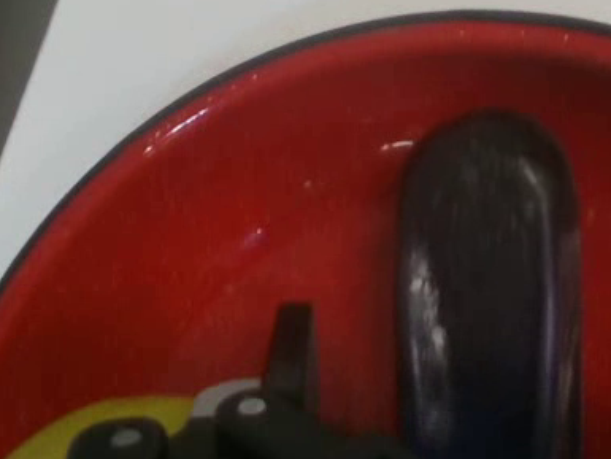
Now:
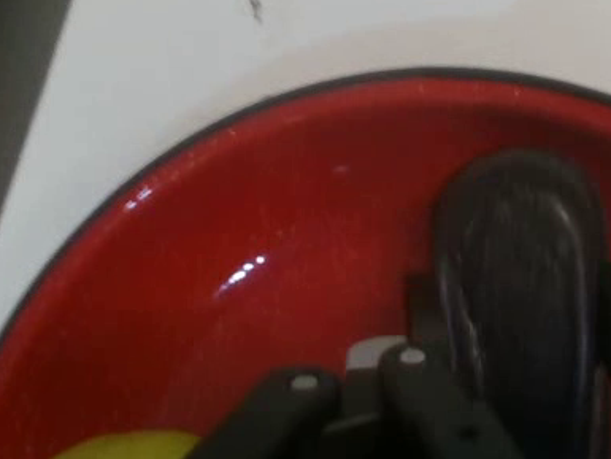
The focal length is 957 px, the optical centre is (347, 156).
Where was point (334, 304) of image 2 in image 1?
[355, 270]
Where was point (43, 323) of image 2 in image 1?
[42, 281]
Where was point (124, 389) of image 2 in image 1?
[126, 357]
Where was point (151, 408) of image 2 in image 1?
[155, 378]
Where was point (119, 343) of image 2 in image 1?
[123, 307]
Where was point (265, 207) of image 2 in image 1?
[284, 164]
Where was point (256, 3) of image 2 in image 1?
out of view
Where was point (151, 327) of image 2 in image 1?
[157, 291]
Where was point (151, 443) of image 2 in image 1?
[161, 412]
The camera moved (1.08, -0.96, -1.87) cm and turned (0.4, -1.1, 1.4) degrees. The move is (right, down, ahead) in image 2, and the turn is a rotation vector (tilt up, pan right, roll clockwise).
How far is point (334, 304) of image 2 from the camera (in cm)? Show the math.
In image 1: (355, 270)
Lens distortion: small
With the camera's turn undone = (355, 270) rotated by (-0.4, 1.1, -1.4) degrees = (376, 276)
Parallax in x = 376 - 334 = 42 px
Pixels from centre = 376 - 347 = 29 px
Depth = (focal length · move right - pixels from centre · move ahead) / parallax = (957 · 1.08 - 29 · (-1.87)) / 42 = (1033.56 - (-54.23)) / 42 = 1087.79 / 42 = 25.9 cm
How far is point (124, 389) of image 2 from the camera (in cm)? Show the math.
In image 1: (126, 357)
Lens distortion: small
With the camera's turn undone = (126, 357) rotated by (-0.4, 1.1, -1.4) degrees = (150, 368)
Parallax in x = 150 - 124 = 26 px
Pixels from centre = 150 - 347 = -197 px
Depth = (focal length · move right - pixels from centre · move ahead) / parallax = (957 · 1.08 - (-197) · (-1.87)) / 26 = (1033.56 - 368.39) / 26 = 665.17 / 26 = 25.6 cm
